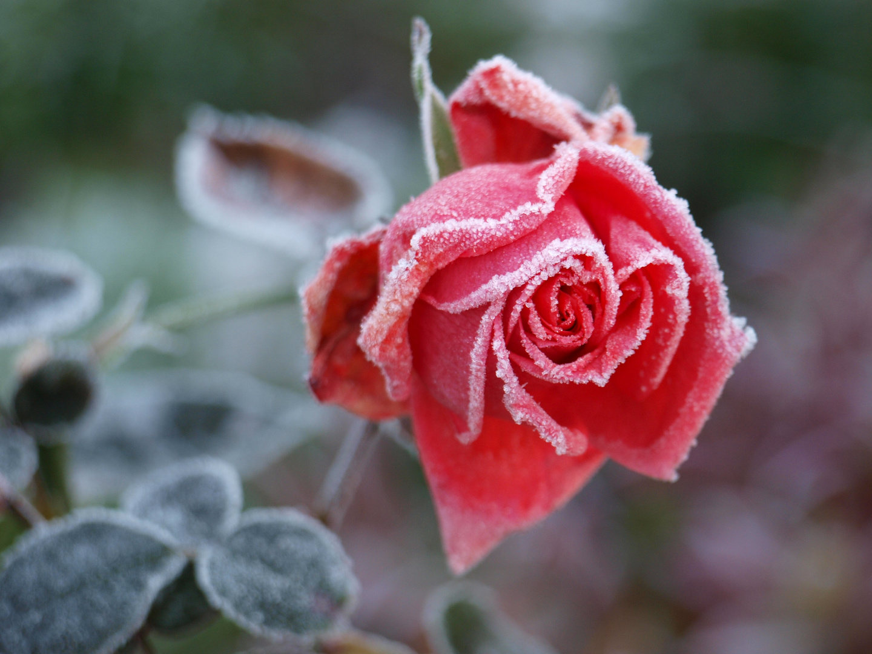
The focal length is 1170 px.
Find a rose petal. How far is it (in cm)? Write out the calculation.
Pixel: (697, 346)
Edge pixels: (642, 163), (657, 477)
Size in the image = sqrt((657 - 642)**2 + (477 - 163)**2) = 314 px
Physical size ~ 4.5 cm
Distance from the camera = focal length * physical size / size in the image = 1170 * 4.5 / 314 = 16.8 cm
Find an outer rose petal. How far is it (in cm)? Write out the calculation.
Pixel: (490, 478)
Edge pixels: (422, 459), (565, 501)
Size in the image = sqrt((565 - 422)**2 + (501 - 459)**2) = 149 px
Physical size ~ 2.3 cm
Distance from the camera = focal length * physical size / size in the image = 1170 * 2.3 / 149 = 18.1 cm
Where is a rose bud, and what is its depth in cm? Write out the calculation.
Pixel: (529, 311)
Edge pixels: (470, 566), (571, 102)
Size in the image = sqrt((571 - 470)**2 + (566 - 102)**2) = 475 px
Physical size ~ 6.7 cm
Distance from the camera = focal length * physical size / size in the image = 1170 * 6.7 / 475 = 16.5 cm
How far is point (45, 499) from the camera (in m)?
0.229
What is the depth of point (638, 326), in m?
0.162
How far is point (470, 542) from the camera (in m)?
0.178
